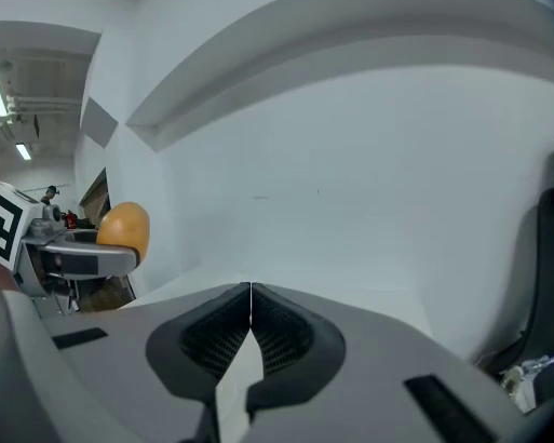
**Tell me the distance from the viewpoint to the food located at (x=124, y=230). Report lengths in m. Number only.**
0.129

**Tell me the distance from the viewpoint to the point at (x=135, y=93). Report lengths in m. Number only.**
0.397

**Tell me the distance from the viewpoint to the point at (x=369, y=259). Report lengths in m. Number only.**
0.405

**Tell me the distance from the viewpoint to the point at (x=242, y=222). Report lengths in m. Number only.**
0.532

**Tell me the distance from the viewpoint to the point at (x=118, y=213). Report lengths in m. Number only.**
0.130

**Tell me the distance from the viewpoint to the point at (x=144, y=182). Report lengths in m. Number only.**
0.616

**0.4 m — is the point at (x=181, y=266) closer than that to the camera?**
No.

